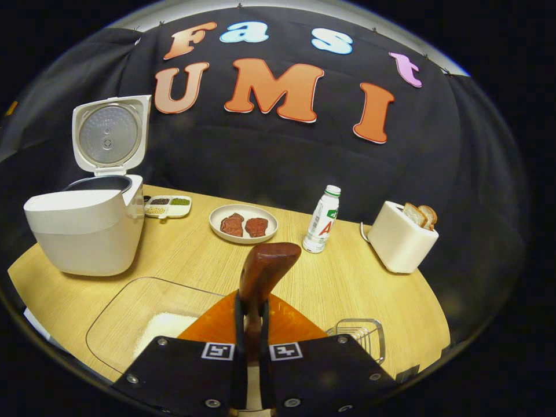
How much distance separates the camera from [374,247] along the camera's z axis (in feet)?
1.697

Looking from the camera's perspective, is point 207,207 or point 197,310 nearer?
point 197,310

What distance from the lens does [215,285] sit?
30.8 cm

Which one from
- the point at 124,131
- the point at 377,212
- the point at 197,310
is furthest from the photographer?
the point at 377,212

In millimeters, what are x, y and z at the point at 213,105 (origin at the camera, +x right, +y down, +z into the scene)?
(-243, -479, 604)

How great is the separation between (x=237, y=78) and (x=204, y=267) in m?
0.766

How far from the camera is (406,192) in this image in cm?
74.8

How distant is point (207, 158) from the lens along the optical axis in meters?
0.714

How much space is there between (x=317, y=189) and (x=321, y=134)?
26.6cm

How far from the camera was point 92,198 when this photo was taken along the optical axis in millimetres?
176

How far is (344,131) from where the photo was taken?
65.8cm

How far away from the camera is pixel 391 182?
739 mm

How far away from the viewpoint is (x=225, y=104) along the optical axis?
1.984 ft

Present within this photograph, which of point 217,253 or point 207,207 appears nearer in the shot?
point 217,253

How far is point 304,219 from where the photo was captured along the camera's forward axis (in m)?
0.692

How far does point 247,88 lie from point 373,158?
0.613 metres

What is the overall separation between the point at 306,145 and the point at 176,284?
0.685 metres

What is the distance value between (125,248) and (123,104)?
1.243 feet

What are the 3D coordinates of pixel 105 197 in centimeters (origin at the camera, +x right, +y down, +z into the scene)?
(-26.6, -2.3, 19.2)

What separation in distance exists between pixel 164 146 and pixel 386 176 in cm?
103.0

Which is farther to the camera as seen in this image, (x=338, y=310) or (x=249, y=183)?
(x=249, y=183)

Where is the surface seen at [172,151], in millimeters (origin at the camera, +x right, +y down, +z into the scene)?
(-467, -300, 695)

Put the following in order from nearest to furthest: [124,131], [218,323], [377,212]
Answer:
[218,323]
[124,131]
[377,212]
